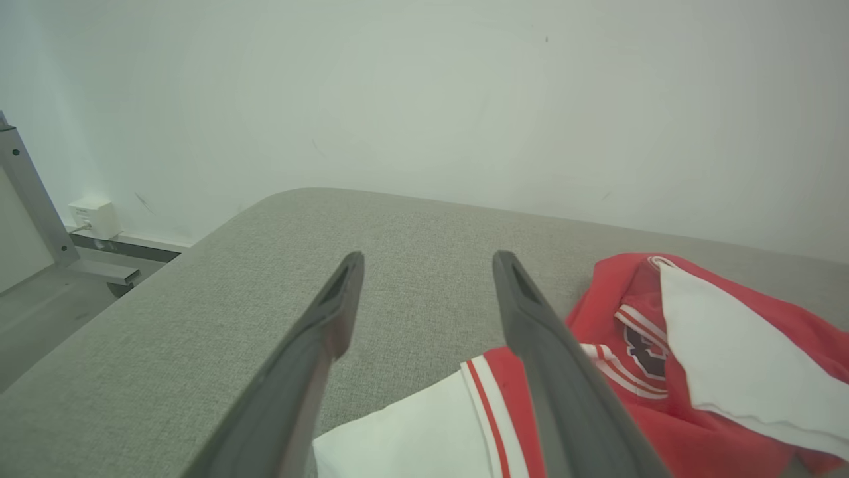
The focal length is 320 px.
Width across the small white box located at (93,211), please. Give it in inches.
4.0in.
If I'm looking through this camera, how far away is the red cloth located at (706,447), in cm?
14.9cm.
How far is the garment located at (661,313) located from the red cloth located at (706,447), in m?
0.108m.
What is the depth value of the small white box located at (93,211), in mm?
734mm.
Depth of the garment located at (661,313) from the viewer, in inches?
9.4in.
